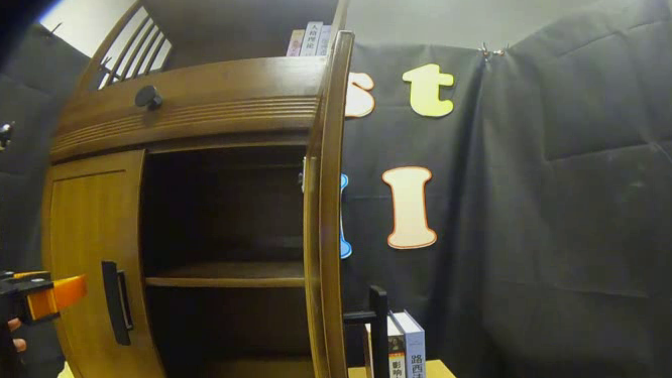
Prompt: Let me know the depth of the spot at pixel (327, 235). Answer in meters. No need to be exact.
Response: That's 0.18 meters.

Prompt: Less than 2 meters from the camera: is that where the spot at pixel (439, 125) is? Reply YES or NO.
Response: YES

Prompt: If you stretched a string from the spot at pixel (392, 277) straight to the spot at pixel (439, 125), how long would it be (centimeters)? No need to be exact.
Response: roughly 68 centimeters

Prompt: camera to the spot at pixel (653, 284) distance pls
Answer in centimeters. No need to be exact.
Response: Estimated at 36 centimeters.

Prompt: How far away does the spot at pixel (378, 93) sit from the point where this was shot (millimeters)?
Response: Estimated at 1264 millimeters.

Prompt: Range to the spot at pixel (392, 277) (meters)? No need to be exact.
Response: 1.05 meters.

